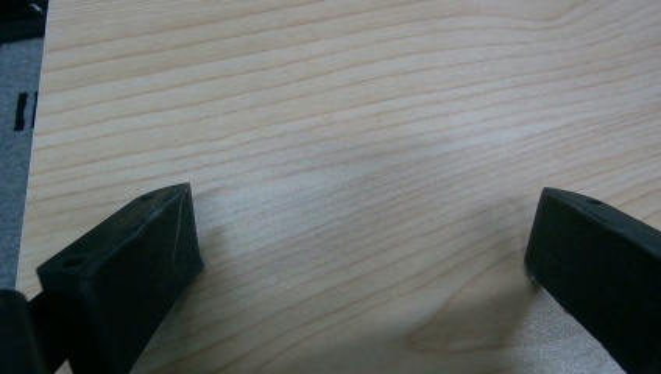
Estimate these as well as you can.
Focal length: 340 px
### Could you figure out which of the point at (186, 111) and the point at (541, 257) is farther away? Tell me briefly.
Looks like the point at (186, 111).

### Work out whether the point at (510, 39) or the point at (198, 156) is the more distant one. Tell me briefly.
The point at (510, 39) is farther.

### Estimate how far from the lens the point at (544, 323) is. Tell me briefly.
Estimated at 0.094 m.

